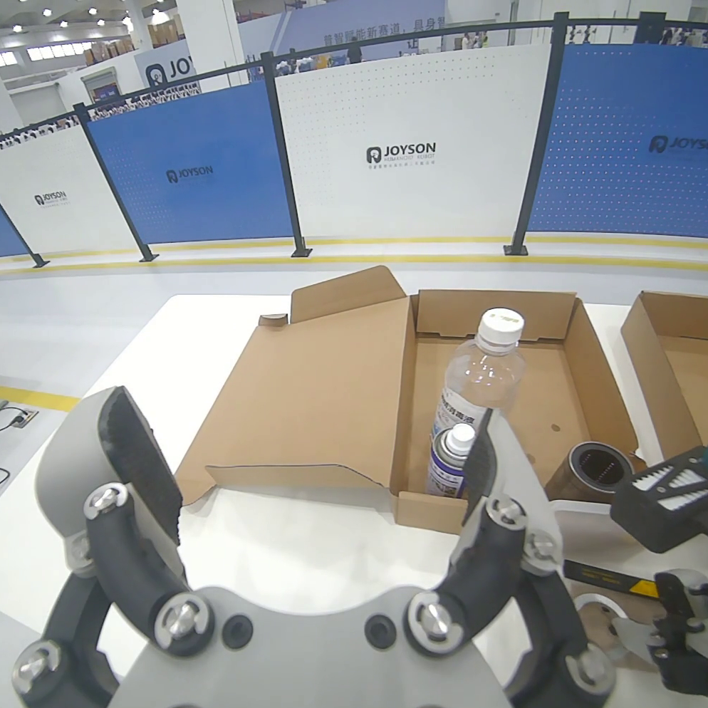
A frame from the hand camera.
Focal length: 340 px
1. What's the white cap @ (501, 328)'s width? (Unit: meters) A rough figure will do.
0.03 m
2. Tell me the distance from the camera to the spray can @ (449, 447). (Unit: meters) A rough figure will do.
0.28 m
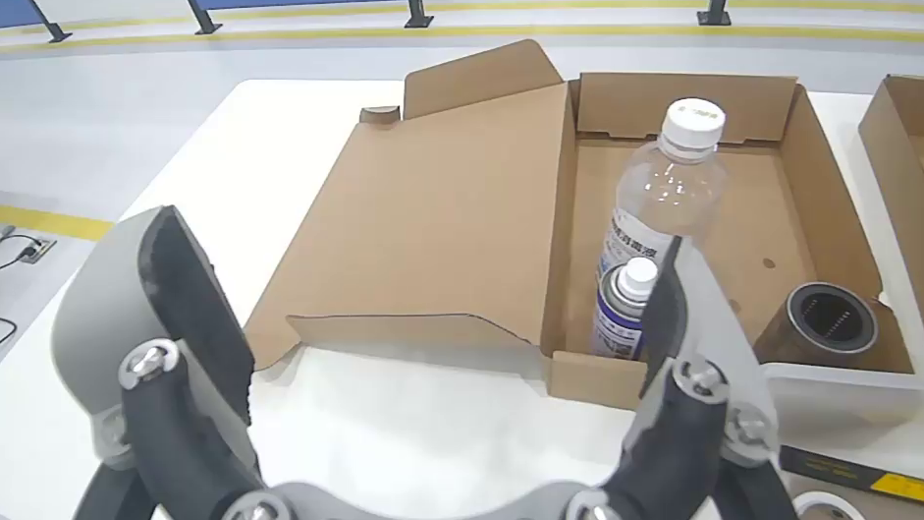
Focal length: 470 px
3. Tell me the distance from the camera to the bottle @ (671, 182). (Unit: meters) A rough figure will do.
0.27 m
